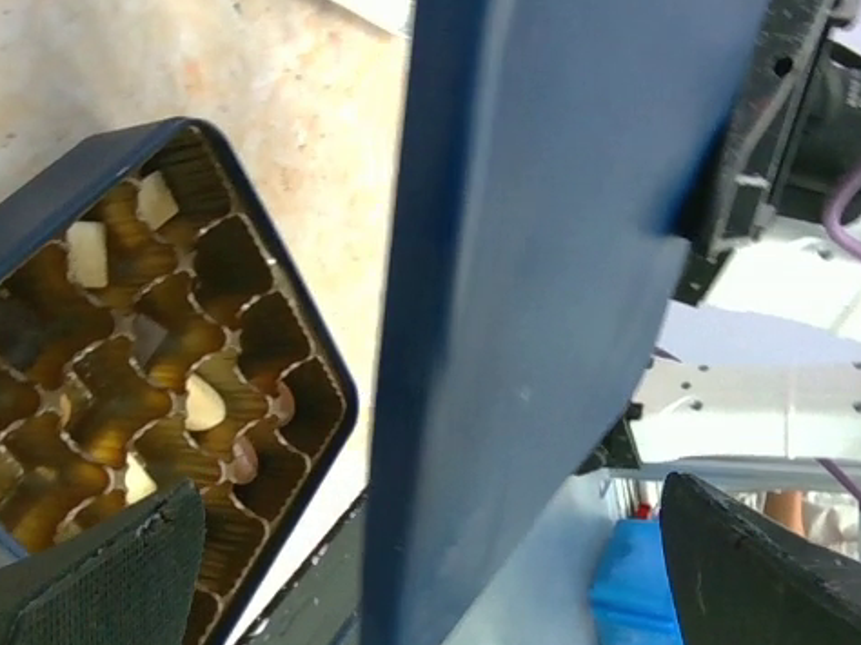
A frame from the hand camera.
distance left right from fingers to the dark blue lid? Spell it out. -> Right by twenty-five millimetres.
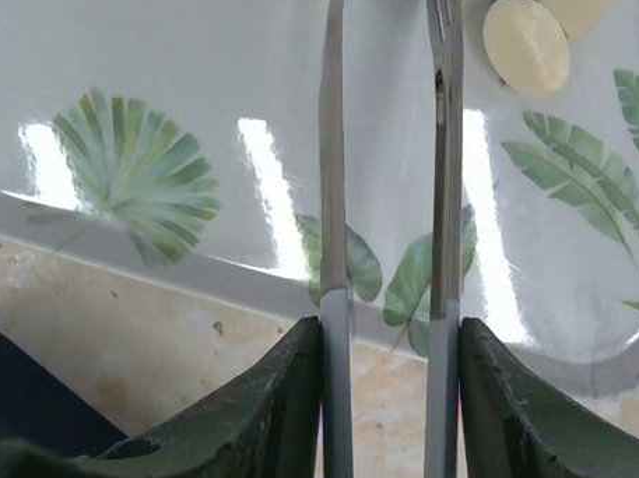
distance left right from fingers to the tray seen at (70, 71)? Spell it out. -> Left by one hundred twenty-two millimetres.
